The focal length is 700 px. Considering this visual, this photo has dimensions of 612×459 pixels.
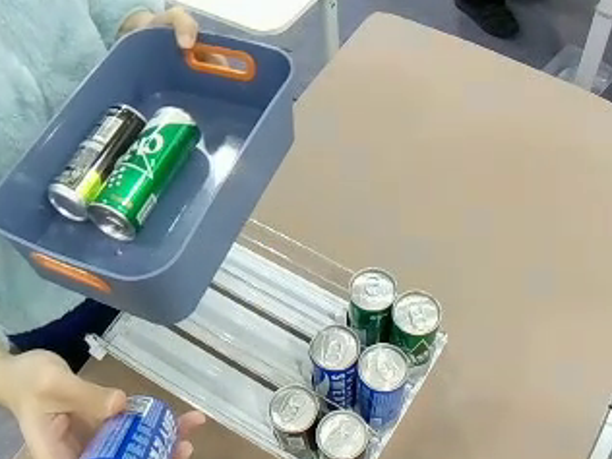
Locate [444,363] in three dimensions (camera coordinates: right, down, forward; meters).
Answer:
(0.170, 0.161, 0.828)

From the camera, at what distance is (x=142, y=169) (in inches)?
24.98

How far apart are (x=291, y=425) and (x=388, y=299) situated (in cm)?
16.6

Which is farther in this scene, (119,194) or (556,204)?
(556,204)

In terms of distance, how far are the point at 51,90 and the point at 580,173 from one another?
73.2 centimetres

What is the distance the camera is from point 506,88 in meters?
1.074

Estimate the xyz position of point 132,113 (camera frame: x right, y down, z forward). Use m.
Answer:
(-0.169, -0.116, 0.665)

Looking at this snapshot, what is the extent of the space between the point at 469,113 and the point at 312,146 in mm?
249

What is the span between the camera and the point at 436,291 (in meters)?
0.881

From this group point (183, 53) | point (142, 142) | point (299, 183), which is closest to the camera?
point (142, 142)

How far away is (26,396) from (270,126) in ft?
1.059

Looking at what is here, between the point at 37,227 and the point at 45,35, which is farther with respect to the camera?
the point at 45,35

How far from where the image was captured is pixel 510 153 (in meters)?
0.999

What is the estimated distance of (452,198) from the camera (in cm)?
96.0

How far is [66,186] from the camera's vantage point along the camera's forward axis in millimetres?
620

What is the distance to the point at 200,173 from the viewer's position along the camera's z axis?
685 millimetres

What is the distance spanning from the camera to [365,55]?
1124 millimetres

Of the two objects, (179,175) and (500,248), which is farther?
(500,248)

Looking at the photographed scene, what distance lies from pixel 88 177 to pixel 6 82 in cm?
14.5

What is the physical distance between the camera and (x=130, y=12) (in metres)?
0.804

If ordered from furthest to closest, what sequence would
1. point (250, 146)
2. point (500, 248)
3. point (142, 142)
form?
point (500, 248) > point (142, 142) > point (250, 146)

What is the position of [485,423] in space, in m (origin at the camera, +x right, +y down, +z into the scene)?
(0.214, 0.226, 0.783)

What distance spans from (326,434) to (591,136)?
2.143 ft
